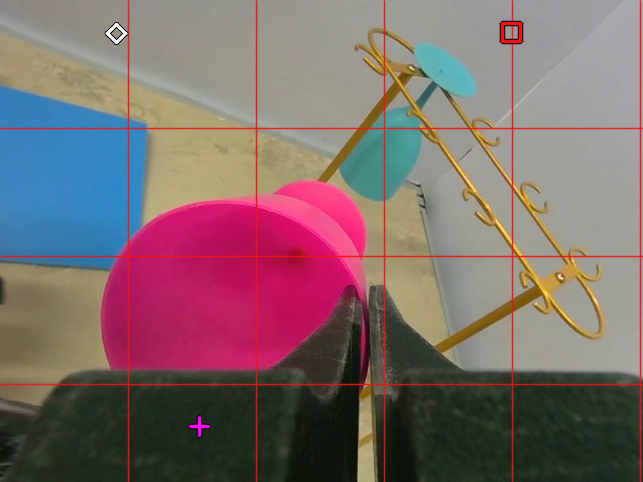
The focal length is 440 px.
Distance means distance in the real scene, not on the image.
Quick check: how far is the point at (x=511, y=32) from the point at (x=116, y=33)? Measured point to point, the point at (x=511, y=32) and the point at (x=116, y=33) are 59 cm apart.
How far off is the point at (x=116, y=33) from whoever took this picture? The camera is separated from the point at (x=116, y=33) by 65 cm.
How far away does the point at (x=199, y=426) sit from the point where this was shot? The range from the camera to the point at (x=199, y=426) is 3 cm.
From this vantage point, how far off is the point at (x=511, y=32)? The point at (x=511, y=32) appears at a camera distance of 66 cm.
